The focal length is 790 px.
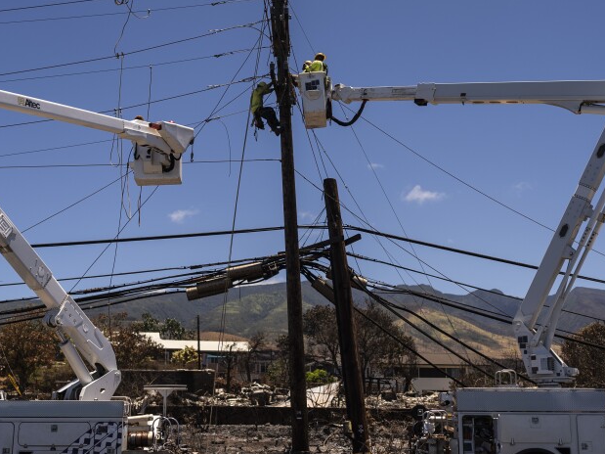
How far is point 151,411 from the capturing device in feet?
102

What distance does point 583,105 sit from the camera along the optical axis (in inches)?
629

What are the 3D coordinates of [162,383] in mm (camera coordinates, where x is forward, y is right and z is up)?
(40208, -7141, -7962)

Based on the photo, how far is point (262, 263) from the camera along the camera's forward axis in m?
20.3

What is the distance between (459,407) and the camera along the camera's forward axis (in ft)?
46.1

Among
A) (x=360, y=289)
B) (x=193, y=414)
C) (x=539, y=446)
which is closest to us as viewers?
(x=539, y=446)

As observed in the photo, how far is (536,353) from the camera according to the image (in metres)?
14.9

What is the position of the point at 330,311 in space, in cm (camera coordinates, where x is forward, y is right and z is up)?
(7839, 279, -836)

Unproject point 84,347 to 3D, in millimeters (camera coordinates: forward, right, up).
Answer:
(15696, -4358, -2413)

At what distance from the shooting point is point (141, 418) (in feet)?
49.7

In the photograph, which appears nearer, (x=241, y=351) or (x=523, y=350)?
(x=523, y=350)

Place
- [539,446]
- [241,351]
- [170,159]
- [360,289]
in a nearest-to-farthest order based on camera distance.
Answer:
1. [539,446]
2. [170,159]
3. [360,289]
4. [241,351]

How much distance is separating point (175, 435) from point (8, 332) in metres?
34.2

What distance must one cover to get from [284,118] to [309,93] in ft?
7.38

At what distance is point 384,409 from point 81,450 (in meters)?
20.3

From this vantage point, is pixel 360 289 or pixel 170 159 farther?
pixel 360 289

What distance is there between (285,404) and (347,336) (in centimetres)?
2225

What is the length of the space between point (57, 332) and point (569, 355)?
4303 centimetres

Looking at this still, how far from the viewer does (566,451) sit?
13.9m

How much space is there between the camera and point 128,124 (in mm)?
15977

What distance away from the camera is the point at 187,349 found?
71.7 metres

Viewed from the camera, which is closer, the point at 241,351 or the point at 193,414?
the point at 193,414

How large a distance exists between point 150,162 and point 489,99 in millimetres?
7032
